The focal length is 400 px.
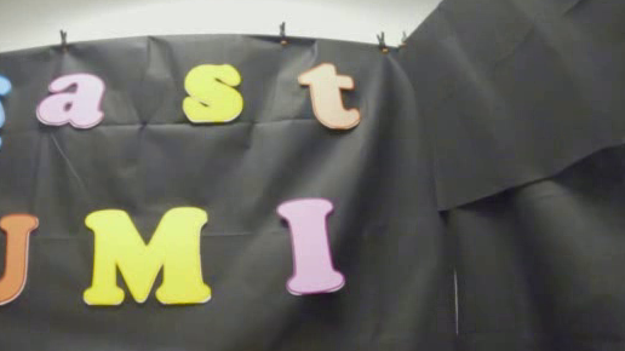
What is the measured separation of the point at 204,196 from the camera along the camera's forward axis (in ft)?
3.588

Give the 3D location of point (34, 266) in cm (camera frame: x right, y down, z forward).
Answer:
(-76.3, 27.2, 84.6)

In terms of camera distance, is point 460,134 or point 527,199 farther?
point 460,134

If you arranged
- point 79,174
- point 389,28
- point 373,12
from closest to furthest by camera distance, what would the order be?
point 79,174
point 389,28
point 373,12

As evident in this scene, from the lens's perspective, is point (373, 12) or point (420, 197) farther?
point (373, 12)

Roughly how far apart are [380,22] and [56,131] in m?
1.577

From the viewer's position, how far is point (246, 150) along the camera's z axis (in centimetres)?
118.9

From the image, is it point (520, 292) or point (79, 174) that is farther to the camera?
point (79, 174)

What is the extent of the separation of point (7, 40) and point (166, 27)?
957mm

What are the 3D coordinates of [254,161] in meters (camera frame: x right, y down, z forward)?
(-0.172, -0.049, 1.171)

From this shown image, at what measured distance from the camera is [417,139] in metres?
1.334

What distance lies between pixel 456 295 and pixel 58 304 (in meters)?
1.183

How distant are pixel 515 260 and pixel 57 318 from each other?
1251mm

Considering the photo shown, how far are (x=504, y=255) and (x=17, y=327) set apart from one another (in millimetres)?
1366

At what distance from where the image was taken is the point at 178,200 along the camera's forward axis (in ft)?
3.505

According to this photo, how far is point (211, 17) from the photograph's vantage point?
61.23 inches

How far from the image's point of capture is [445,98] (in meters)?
1.244

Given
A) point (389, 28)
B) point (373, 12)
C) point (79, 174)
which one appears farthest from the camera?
point (373, 12)

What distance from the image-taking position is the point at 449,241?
1174 mm

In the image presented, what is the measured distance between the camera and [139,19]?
5.050 feet

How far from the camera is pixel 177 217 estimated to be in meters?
1.041

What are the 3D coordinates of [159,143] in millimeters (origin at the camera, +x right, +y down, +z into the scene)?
(-458, -121, 1117)

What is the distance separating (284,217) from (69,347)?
747mm
